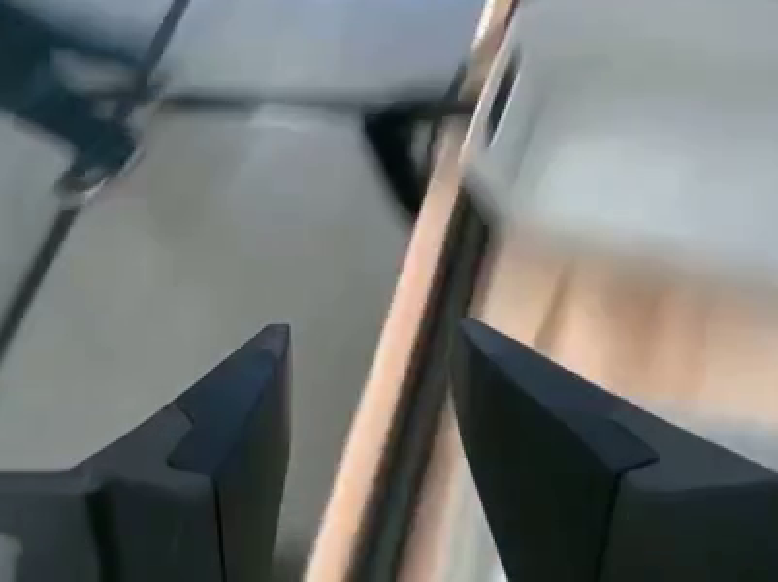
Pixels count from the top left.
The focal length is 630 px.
1. How far forward along the gripper's axis does the white tray at (705,144) sit relative to the gripper's fingertips? A rough figure will do.
approx. 227 millimetres
2. Say whether the arm needs to shift left or right to align with the white tray at (705,144).
right
